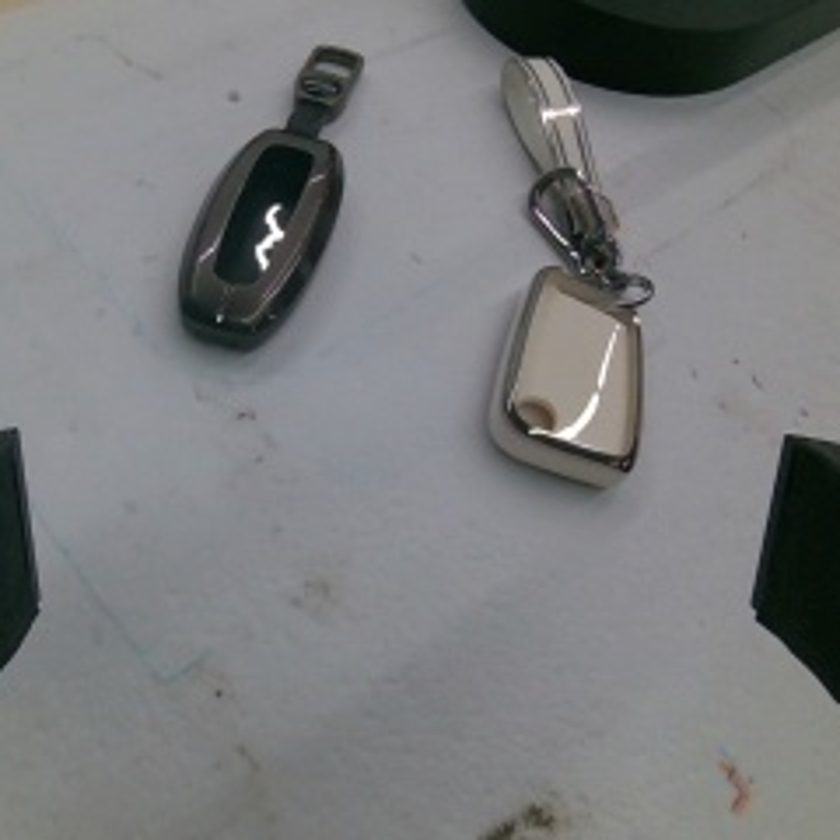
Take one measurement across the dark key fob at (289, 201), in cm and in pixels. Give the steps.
Actual span ≈ 3.9 cm
Edge pixels: (224, 169), (334, 223)
Span in pixels = √((334 - 224)² + (223 - 169)²) = 123 px
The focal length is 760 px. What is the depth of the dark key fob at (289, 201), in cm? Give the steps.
Distance from the camera = focal length × actual span / span in pixels = 760 × 3.9 / 123 = 24.1 cm
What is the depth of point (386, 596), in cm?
19.2
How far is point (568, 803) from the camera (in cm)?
17.1
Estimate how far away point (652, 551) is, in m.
0.21
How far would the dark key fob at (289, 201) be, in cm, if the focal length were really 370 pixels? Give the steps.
Distance from the camera = focal length × actual span / span in pixels = 370 × 3.9 / 123 = 11.7 cm
